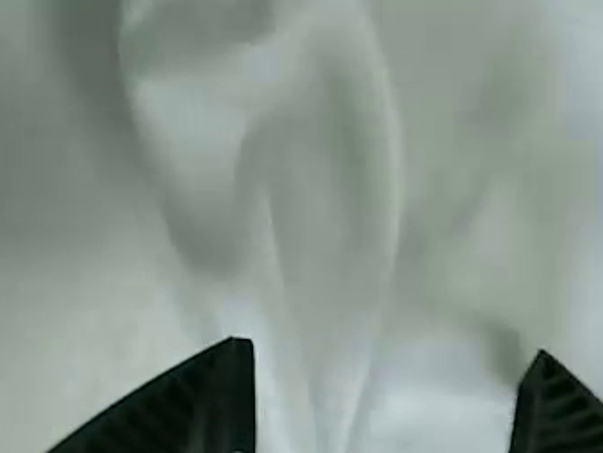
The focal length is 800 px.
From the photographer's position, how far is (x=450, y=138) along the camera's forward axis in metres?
0.145

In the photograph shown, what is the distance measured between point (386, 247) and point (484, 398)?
0.037m

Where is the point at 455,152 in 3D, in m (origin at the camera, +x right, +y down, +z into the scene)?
(0.028, -0.013, 0.146)

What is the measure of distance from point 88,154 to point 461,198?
0.068 meters

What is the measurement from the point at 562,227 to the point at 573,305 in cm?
1.6

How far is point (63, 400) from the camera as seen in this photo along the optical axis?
15.3cm

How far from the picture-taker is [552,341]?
154mm

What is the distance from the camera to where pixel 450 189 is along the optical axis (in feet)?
0.483

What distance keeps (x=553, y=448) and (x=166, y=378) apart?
2.20 inches

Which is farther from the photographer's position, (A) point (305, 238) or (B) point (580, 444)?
(A) point (305, 238)

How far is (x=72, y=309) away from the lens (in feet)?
0.494

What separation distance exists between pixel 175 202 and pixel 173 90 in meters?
0.020

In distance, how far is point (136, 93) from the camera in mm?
140

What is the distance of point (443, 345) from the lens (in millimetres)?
153

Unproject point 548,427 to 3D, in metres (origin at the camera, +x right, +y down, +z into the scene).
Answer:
(0.034, 0.027, 0.110)

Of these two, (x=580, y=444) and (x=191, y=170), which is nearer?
(x=580, y=444)

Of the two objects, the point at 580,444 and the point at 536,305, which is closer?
the point at 580,444

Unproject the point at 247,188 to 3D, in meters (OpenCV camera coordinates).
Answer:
(-0.010, -0.007, 0.144)

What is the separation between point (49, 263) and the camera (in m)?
0.149

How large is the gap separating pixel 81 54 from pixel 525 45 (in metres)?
0.077

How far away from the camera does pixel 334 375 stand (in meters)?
0.152
